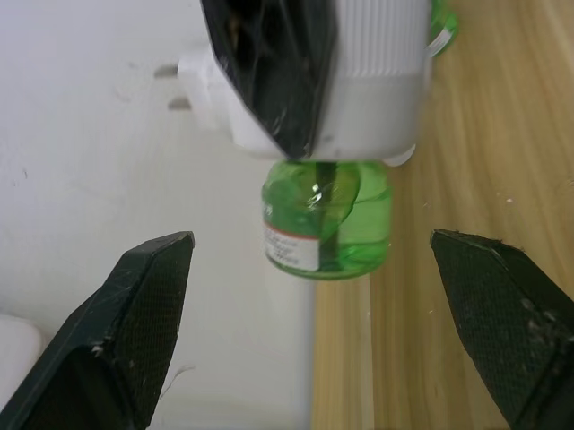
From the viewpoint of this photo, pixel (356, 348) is 229 millimetres away.
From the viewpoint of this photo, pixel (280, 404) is 235 millimetres away.
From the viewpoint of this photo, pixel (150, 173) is 230 millimetres away.
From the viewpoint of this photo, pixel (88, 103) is 221 millimetres away.
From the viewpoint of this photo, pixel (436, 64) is 254 millimetres away.
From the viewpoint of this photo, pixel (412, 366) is 193 millimetres away.
